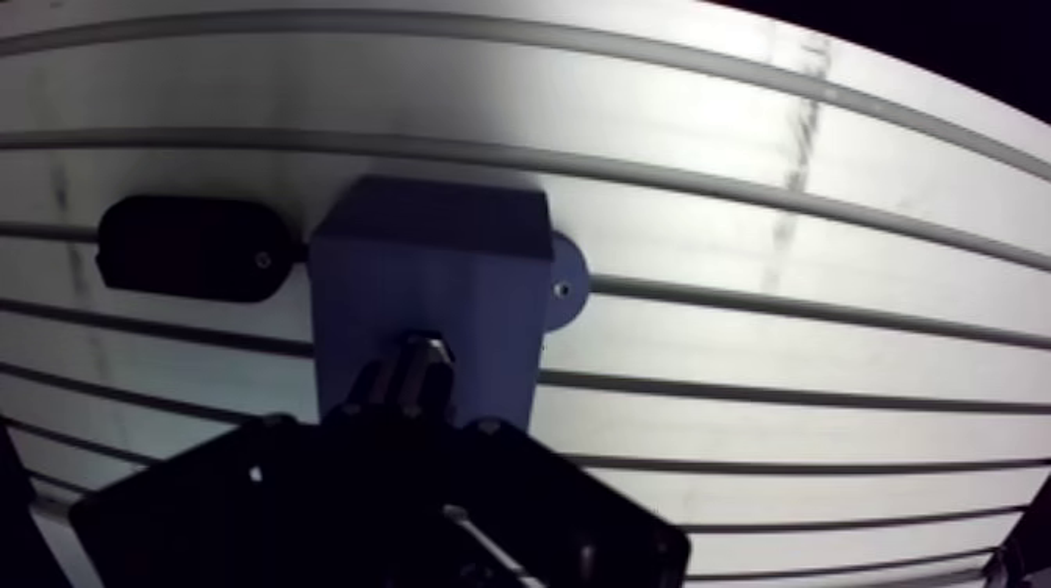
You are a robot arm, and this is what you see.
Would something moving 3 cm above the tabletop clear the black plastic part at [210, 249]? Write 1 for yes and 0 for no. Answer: 1
